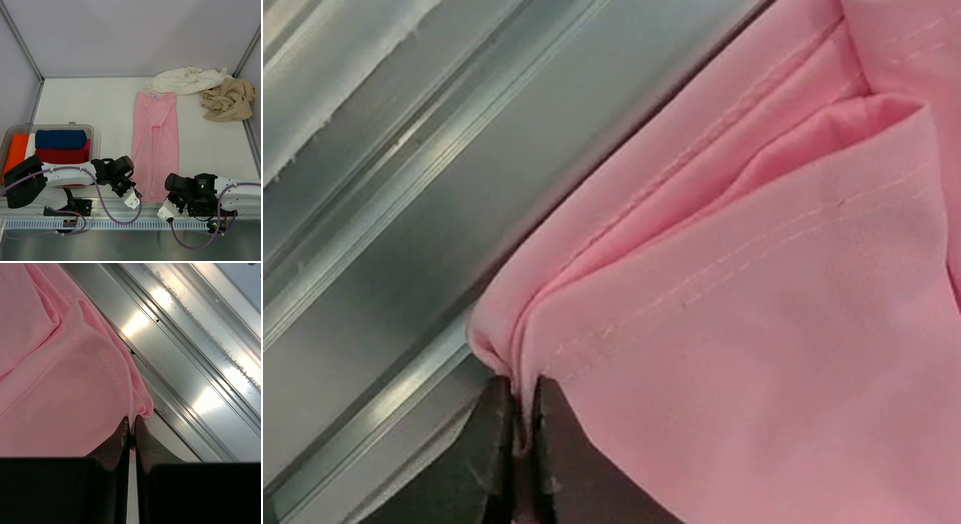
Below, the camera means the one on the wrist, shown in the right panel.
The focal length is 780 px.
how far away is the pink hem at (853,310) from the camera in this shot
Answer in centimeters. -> The camera is 16.4 centimeters from the pink hem at (853,310).
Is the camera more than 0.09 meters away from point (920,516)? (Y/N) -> Y
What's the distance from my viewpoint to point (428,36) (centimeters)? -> It's 11.7 centimeters away.
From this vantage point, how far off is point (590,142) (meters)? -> Approximately 0.136 meters.
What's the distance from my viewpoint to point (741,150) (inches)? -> Its depth is about 5.7 inches.
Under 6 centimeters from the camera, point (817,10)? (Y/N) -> N
